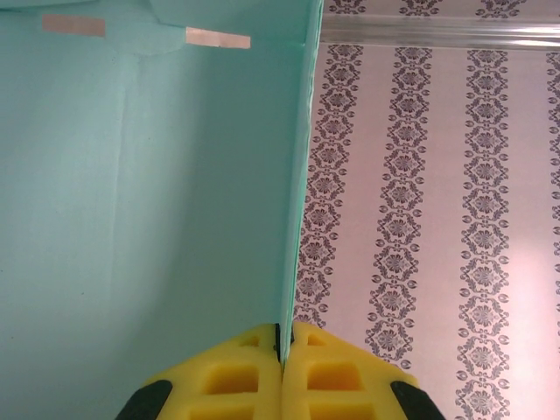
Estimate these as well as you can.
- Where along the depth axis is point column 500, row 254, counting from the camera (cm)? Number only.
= 53.8
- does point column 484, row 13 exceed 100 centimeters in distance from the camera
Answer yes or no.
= No.
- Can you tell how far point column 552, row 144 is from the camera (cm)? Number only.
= 57.8
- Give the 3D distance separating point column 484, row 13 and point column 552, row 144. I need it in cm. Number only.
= 26.4
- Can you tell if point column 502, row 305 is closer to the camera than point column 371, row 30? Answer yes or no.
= Yes.
